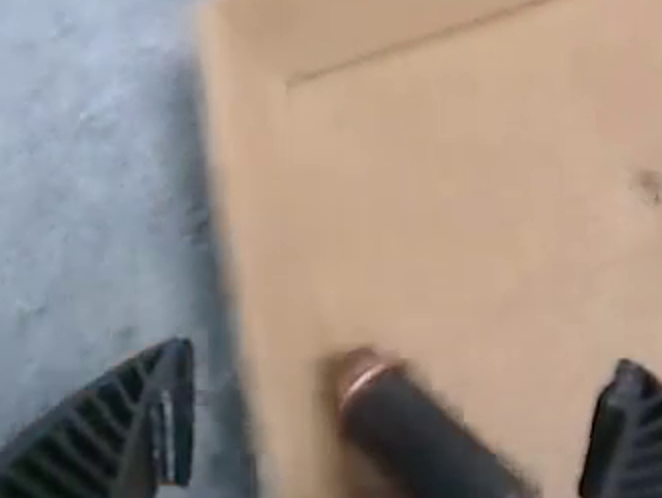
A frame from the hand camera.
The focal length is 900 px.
### Tell me the distance between the camera and the cardboard box at pixel (x=541, y=119).
208mm

### Compare the depth of pixel (x=607, y=33) and the sleeve at pixel (x=437, y=463); which is closer to the camera?
The sleeve at pixel (x=437, y=463)

### Camera-to-pixel (x=107, y=333) range?
216mm

### I'd like the distance from the camera to pixel (x=153, y=413).
111mm

### how far away is pixel (x=411, y=253) from the camera in this shot
202mm

### Pixel (x=415, y=225) vs pixel (x=271, y=477): how much deeper into the scene is the first?
55mm

